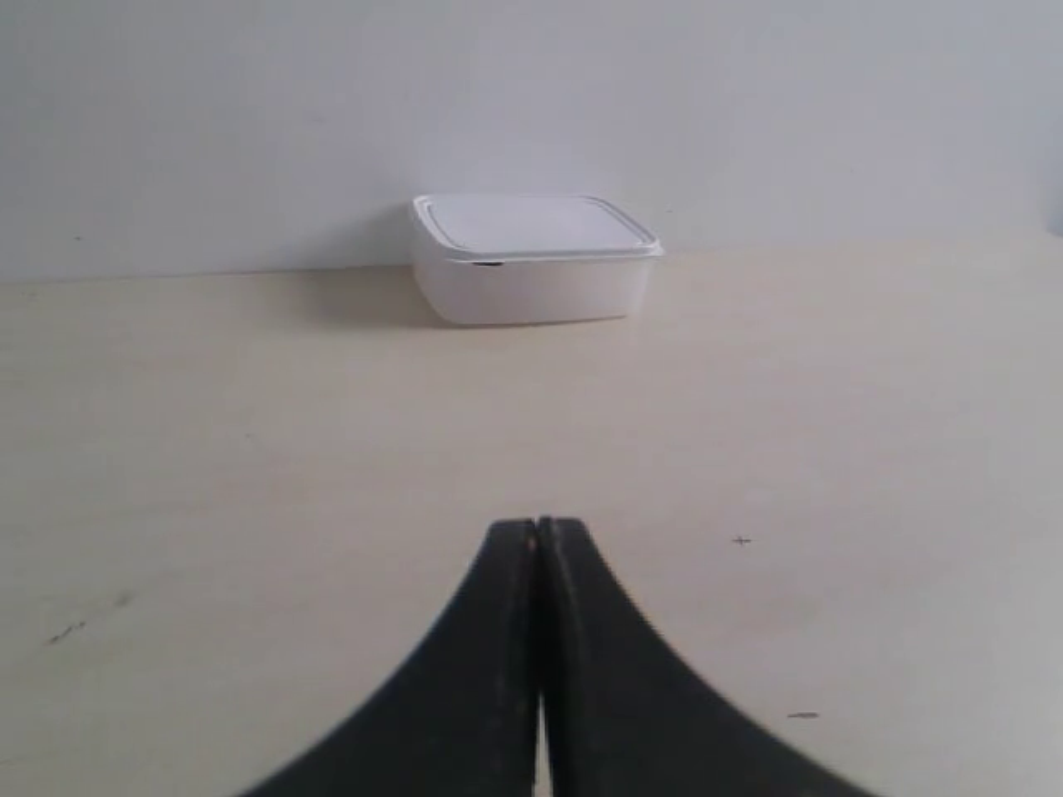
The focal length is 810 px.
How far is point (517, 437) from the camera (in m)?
0.494
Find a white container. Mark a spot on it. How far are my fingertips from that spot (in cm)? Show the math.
Where the fingertips would meet: pixel (539, 579), depth ≈ 12.0 cm
White container: pixel (504, 258), depth ≈ 58.6 cm
Forward = object depth - fingertip depth = 58.6 - 12.0 = 46.6 cm
Right of the fingertips ≈ -1.9 cm
Down from the fingertips ≈ -10.6 cm
Distance = √(forward² + right² + down²) = √(46.6² + (-1.9)² + (-10.6)²) = 47.8 cm
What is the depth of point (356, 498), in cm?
42.9
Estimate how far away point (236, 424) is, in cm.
47.5
